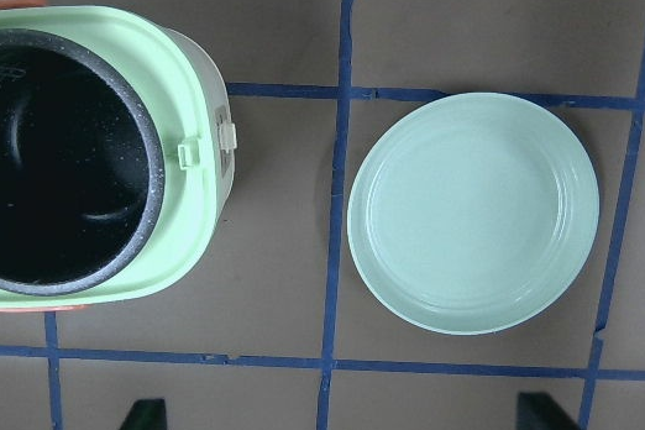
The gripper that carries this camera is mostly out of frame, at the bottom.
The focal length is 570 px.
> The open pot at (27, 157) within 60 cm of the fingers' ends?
Yes
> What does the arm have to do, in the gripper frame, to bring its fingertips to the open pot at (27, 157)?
Left 20.4 cm; up 6.6 cm; forward 25.5 cm
